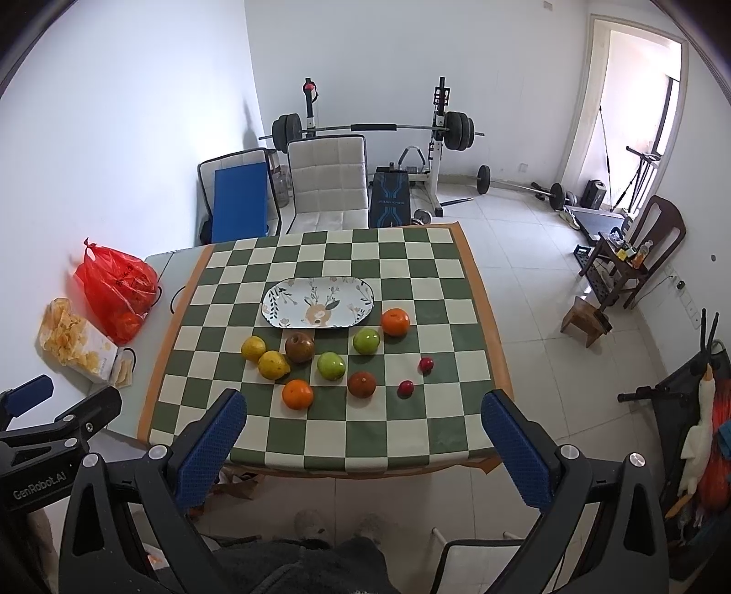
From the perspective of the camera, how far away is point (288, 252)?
811 millimetres

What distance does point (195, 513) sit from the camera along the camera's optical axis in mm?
852

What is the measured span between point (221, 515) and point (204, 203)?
1573 mm

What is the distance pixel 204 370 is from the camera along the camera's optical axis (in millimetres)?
582

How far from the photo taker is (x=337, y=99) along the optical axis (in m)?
1.824

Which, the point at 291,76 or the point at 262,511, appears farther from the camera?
the point at 291,76

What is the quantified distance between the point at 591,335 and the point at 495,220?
4.075 ft

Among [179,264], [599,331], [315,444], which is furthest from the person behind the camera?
[599,331]

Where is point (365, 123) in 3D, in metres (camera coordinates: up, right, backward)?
(1.580, 0.017, -2.005)

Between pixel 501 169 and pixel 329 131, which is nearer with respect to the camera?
pixel 329 131

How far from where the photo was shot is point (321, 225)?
1.367 meters

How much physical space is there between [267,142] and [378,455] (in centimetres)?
249.2

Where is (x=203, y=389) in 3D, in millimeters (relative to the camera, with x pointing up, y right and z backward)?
(-183, -366, -554)

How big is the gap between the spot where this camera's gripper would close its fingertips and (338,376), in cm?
43.3

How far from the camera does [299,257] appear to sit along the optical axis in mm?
794

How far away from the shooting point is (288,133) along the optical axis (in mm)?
1639

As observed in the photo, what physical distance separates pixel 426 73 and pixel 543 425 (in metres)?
2.540

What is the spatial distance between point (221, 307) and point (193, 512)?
1.010 metres

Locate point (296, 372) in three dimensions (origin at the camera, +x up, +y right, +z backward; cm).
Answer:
(-13.3, -14.2, -58.2)

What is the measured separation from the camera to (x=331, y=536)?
2.819ft

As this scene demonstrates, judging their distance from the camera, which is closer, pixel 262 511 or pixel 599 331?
pixel 262 511

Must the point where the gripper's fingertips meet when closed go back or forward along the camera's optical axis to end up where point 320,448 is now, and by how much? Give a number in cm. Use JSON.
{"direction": "forward", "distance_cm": 35.4}

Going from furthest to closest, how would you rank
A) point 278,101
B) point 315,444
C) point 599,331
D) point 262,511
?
point 278,101
point 599,331
point 262,511
point 315,444

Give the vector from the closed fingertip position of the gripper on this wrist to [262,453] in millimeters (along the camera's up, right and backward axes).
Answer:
(-242, -198, -345)

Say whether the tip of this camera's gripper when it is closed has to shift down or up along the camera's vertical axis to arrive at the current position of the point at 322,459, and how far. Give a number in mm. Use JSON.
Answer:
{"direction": "down", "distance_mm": 242}

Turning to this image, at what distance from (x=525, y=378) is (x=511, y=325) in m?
0.336

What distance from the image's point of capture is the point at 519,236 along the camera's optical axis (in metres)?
1.963
